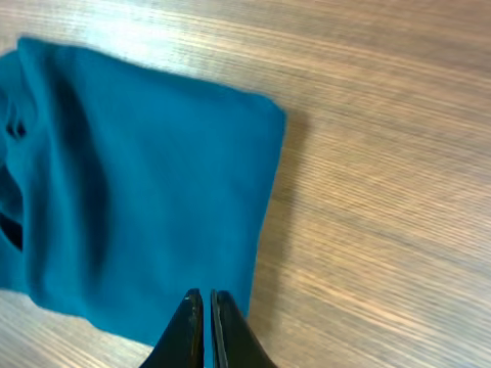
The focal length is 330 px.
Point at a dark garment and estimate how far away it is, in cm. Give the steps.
Pixel: (84, 163)
Edge pixels: (39, 304), (92, 51)
Span in the image = sqrt((92 - 39)**2 + (304 - 51)**2) = 258 px
Real span ~ 21.0 cm
Depth = focal length * real span / span in the image = 330 * 21.0 / 258 = 26.9 cm
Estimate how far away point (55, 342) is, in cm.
28.6
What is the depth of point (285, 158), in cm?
21.0
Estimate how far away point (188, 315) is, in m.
0.074
